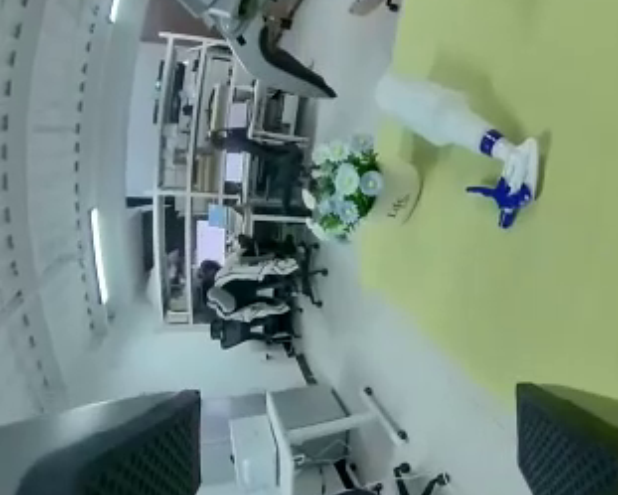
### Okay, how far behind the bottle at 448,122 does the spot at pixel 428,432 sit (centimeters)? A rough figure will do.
Roughly 107 cm

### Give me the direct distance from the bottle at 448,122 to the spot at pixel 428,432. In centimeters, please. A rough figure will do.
Roughly 167 cm

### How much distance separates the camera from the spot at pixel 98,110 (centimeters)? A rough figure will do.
Roughly 335 cm

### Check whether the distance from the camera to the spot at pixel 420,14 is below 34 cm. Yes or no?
No

